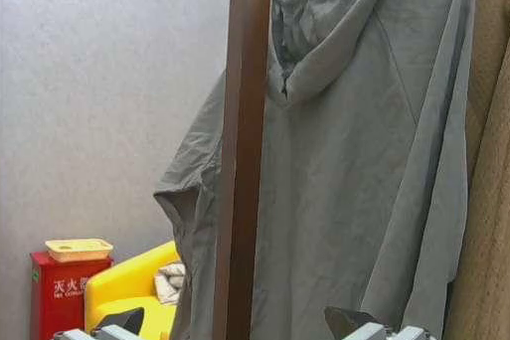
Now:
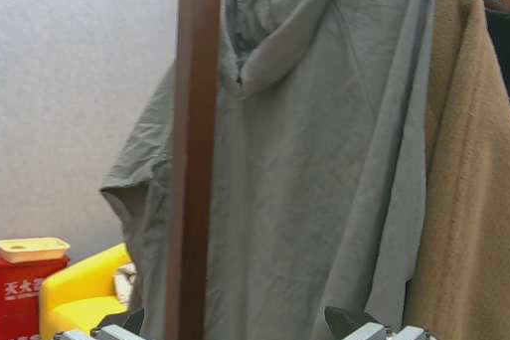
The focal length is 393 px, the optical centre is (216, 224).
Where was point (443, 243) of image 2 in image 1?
[485, 245]
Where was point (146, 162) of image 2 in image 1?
[196, 168]
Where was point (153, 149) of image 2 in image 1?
[203, 156]
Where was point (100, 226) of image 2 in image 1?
[143, 228]
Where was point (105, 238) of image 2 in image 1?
[147, 239]
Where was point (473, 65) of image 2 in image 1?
out of view
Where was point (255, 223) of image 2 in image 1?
[298, 225]
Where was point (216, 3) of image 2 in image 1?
[263, 19]
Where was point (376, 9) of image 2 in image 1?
[419, 20]
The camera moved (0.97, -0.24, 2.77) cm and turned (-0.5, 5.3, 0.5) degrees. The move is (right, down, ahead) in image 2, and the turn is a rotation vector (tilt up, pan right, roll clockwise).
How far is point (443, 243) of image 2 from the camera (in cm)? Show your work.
Match in image 1: (485, 245)
Lens distortion: small
Without the rotation = (485, 245) rotated by (0.5, -5.3, -0.5) degrees = (435, 238)
Parallax in x = 435 − 443 = -8 px, too small to triangulate
Depth ≈ 28.8 cm
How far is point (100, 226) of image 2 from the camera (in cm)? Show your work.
Match in image 1: (143, 228)
Lens distortion: small
Without the rotation = (143, 228) rotated by (0.5, -5.3, -0.5) degrees = (105, 225)
Parallax in x = 105 − 100 = 5 px, too small to triangulate
Depth ≈ 214.2 cm
